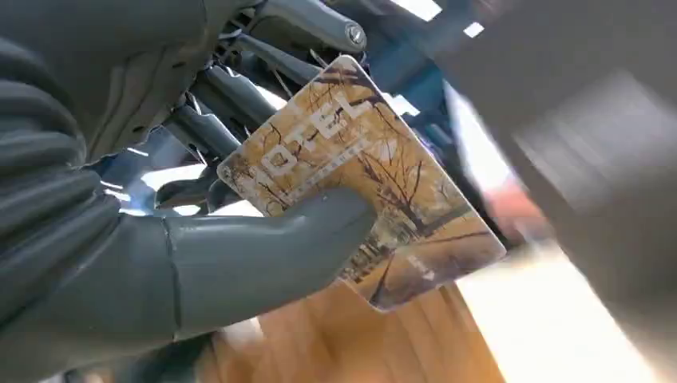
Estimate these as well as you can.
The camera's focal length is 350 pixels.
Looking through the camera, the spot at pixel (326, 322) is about 24.7 cm away.
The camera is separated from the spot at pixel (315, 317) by 25.2 cm.
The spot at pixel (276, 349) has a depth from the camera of 27.1 cm.
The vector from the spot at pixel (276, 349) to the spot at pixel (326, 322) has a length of 5.5 cm.
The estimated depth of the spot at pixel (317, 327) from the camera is 25.1 cm.
